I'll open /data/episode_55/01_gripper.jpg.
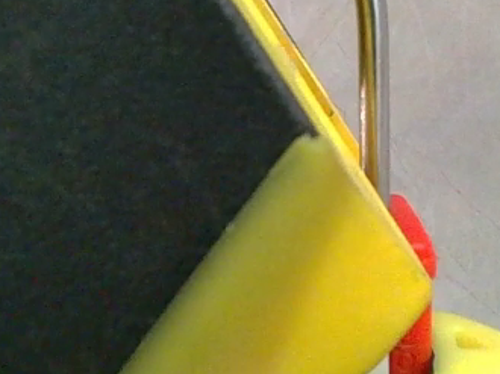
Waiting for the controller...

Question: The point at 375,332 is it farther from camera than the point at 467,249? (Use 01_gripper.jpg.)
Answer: no

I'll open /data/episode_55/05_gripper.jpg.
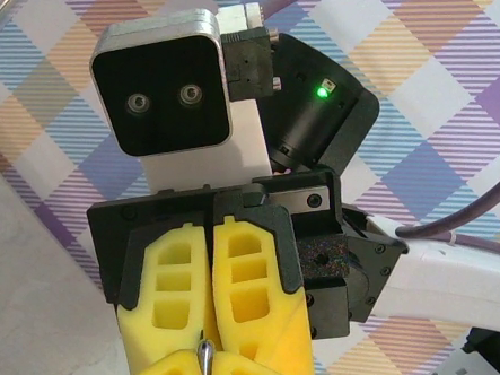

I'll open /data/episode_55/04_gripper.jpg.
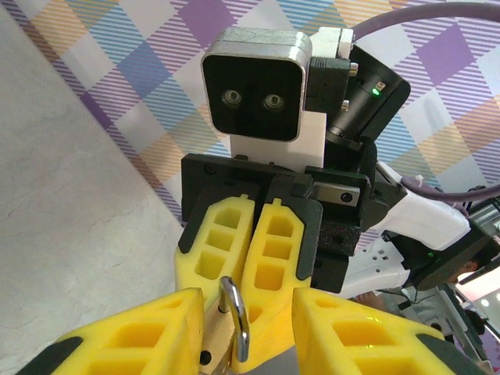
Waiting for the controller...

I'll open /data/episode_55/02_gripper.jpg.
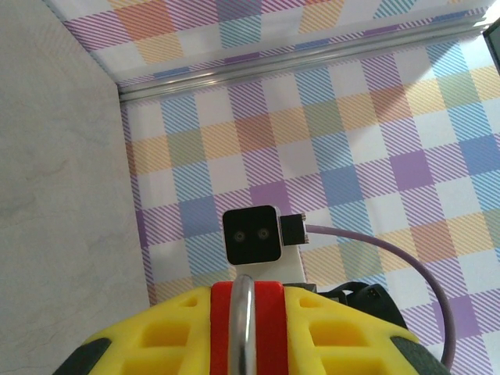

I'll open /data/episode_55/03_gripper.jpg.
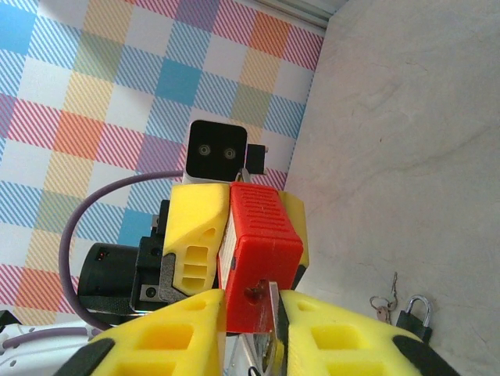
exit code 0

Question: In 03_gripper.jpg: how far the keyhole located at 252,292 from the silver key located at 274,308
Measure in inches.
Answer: 0.6

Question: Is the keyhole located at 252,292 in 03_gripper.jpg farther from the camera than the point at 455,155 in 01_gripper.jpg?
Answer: no

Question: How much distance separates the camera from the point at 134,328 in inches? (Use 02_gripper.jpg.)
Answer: 2.8

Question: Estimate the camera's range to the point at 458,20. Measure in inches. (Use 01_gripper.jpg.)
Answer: 13.0

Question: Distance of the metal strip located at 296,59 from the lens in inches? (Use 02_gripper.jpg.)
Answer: 30.6

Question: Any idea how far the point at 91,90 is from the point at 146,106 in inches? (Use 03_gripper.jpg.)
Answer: 4.7

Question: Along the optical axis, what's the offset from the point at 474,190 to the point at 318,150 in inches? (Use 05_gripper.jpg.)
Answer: -17.8

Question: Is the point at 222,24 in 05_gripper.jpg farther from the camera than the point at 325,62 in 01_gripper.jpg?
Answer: no

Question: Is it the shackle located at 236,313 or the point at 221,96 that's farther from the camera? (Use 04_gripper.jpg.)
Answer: point at 221,96

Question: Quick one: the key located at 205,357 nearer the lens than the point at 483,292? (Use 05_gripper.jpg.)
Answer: yes

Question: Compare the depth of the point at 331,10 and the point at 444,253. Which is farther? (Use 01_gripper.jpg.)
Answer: point at 331,10

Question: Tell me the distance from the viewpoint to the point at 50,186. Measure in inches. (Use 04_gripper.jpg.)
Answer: 16.1

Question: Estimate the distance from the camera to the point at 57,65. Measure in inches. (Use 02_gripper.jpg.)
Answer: 17.6

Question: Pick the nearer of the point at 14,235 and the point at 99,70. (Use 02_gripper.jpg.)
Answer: point at 14,235

